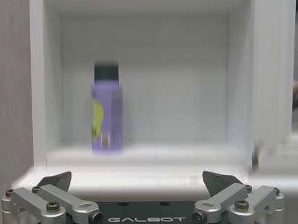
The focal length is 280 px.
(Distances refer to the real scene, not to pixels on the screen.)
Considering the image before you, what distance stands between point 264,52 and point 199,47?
0.130 meters

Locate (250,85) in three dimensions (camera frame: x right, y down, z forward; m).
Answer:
(0.125, -0.032, 0.360)

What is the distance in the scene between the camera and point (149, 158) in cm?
35.7

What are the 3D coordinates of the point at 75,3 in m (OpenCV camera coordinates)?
(-0.105, -0.155, 0.393)

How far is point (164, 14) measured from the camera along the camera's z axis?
1.487 feet

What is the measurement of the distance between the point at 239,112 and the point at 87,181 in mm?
224

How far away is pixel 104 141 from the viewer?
1.241 ft

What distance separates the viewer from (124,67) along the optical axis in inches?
17.93

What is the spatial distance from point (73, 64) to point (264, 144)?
11.89 inches

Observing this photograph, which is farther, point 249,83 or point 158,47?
point 158,47

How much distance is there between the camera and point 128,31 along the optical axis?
452 millimetres

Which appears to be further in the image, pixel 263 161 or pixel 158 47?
pixel 158 47

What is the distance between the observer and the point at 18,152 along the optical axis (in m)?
0.443

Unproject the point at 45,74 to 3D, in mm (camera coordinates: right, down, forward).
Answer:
(-139, -50, 365)

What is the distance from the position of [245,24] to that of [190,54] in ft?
0.342

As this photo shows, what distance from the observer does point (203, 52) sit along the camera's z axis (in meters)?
0.462

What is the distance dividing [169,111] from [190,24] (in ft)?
0.471

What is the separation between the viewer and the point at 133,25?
1.484 ft

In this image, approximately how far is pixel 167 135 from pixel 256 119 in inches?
6.27

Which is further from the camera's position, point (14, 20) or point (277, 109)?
point (14, 20)

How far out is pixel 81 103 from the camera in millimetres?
452
